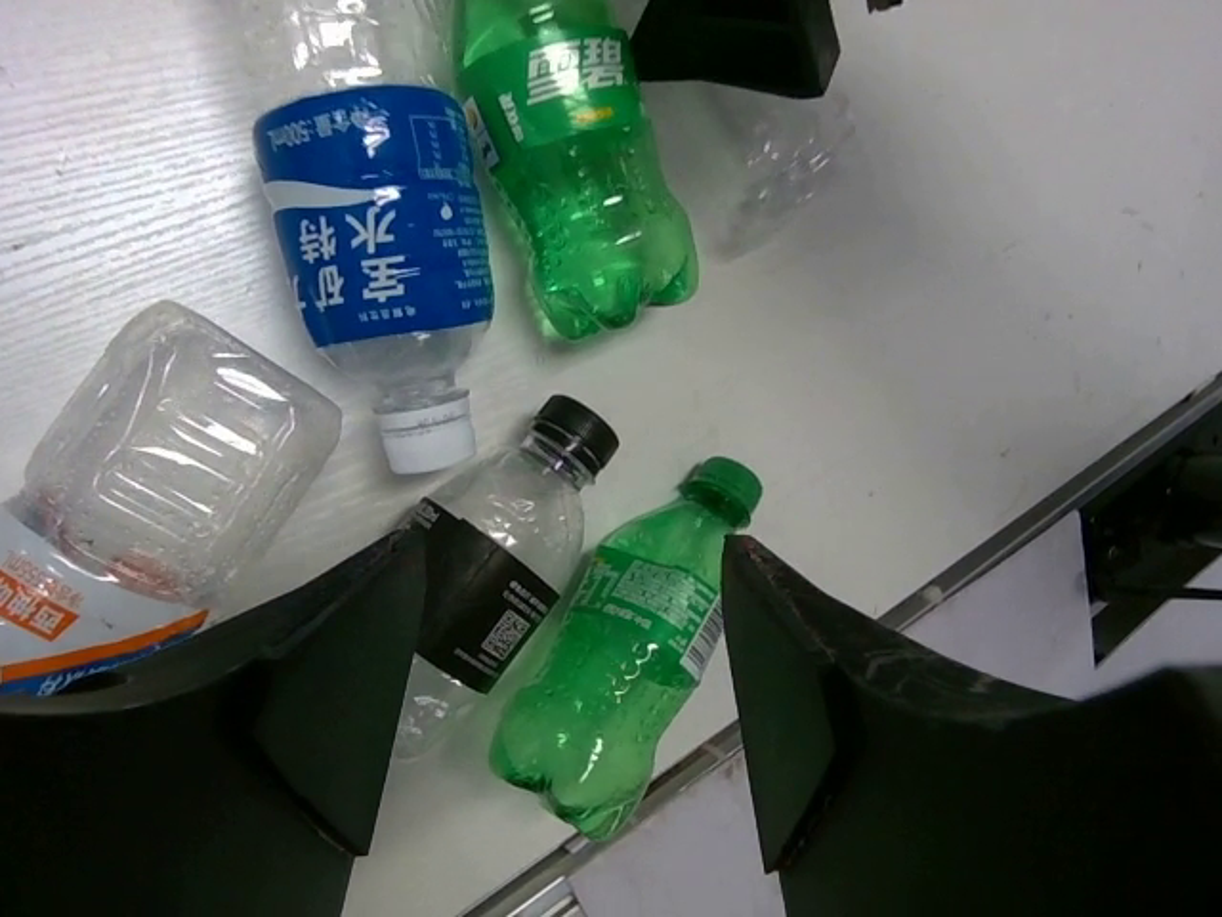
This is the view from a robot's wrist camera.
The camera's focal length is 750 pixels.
Q1. Cropping away the upper part of the picture bit by bit, which of the green plastic bottle at (579, 734) or the blue-labelled bottle at (363, 148) is the last to remain?
A1. the green plastic bottle

Q2. To grab the blue-labelled bottle at (363, 148) from the side while staying clear of the green plastic bottle at (579, 734), approach from its left or right side, camera's view?
A2. left

Q3. Reading the photo as a north-up map, which of the blue-labelled bottle at (363, 148) or the green plastic bottle at (579, 734) would you reach first when walking in from its northern edge?
A3. the blue-labelled bottle

Q4. If every pixel's y is replaced by the image height minus y, which side of the green plastic bottle at (579, 734) does the blue-labelled bottle at (363, 148) land on, left or right?
A4. left

